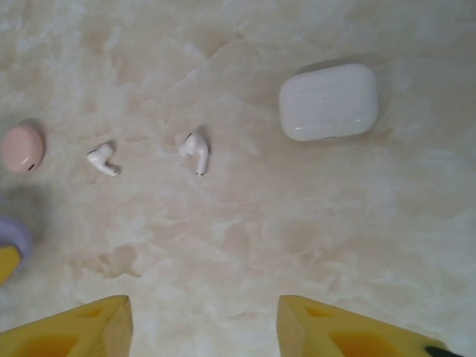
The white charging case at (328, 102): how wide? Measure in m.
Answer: About 0.058 m
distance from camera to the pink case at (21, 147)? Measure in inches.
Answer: About 12.8 in
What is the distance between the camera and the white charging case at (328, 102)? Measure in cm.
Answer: About 20.9 cm
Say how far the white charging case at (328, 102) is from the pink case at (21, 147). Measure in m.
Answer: About 0.279 m
